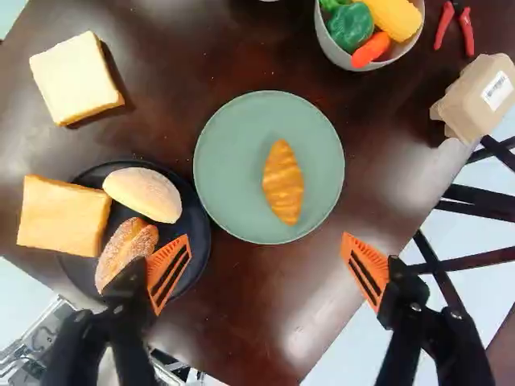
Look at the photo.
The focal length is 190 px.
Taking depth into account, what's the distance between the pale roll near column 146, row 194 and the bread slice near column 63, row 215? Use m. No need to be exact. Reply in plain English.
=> distance from the pale roll near column 146, row 194 to the bread slice near column 63, row 215 is roughly 0.14 meters
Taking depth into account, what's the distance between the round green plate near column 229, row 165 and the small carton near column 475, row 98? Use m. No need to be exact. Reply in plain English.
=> distance from the round green plate near column 229, row 165 to the small carton near column 475, row 98 is roughly 0.39 meters
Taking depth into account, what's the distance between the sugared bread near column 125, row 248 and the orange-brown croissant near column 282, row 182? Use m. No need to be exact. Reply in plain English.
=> distance from the sugared bread near column 125, row 248 to the orange-brown croissant near column 282, row 182 is roughly 0.25 meters
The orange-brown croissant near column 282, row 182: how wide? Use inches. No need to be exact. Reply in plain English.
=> For the orange-brown croissant near column 282, row 182, the width is 3 inches.
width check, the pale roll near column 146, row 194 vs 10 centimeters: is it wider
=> Nope
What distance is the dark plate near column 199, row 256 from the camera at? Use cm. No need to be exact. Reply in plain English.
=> The camera sees the dark plate near column 199, row 256 at a depth of 34 centimeters.
